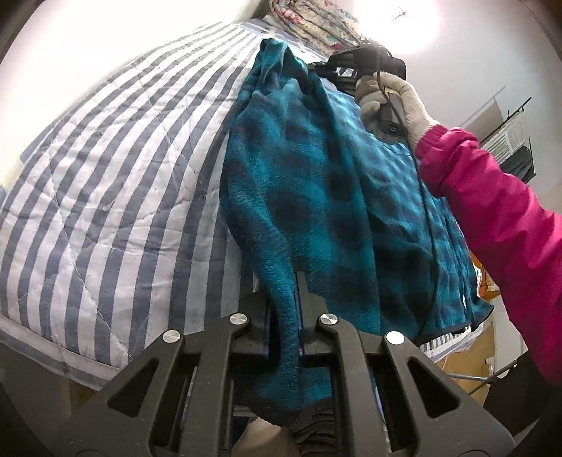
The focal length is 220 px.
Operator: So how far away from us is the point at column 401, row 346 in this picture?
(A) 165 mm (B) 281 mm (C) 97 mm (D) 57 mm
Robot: D
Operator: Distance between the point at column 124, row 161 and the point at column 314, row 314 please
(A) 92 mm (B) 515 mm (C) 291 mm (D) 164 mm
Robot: D
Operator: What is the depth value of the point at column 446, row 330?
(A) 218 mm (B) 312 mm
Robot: A
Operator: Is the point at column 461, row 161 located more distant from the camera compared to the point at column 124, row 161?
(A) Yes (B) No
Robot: A
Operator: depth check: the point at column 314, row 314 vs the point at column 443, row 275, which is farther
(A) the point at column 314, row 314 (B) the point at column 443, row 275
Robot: B
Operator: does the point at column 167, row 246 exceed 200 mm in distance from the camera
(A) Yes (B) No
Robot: B
